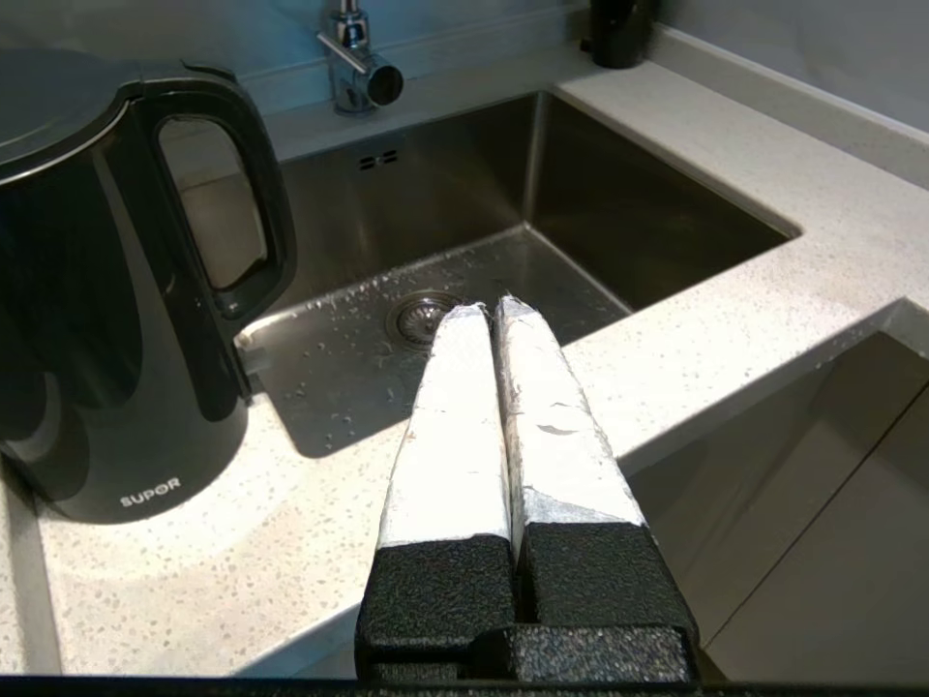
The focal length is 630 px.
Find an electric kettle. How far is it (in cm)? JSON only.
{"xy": [27, 291], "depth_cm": 26.4}
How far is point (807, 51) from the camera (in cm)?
69.4
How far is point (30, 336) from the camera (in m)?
0.279
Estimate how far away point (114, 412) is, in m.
0.326
